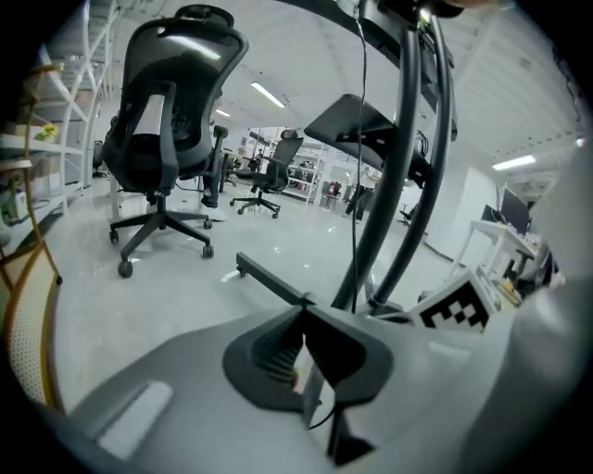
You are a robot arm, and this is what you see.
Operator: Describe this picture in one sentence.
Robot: A fisheye view from a gripper shows a bright, white-floored workspace with black office chairs, metal shelving, a dark-framed stand and a desk with a monitor.
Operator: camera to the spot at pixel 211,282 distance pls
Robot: Roughly 504 mm.
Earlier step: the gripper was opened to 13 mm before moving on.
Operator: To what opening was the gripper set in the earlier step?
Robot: The gripper was opened to 13 mm.
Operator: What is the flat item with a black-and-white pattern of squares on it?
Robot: It looks like a visual marker, the kind a camera can use for tracking.
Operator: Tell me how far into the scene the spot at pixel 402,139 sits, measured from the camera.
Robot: 196 mm, roughly.
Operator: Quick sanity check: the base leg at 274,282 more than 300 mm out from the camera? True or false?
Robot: True
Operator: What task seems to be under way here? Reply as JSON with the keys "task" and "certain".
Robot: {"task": "unclear; the gripper is in an office-like workspace and isn't plainly handling any object", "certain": false}
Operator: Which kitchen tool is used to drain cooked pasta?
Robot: A colander
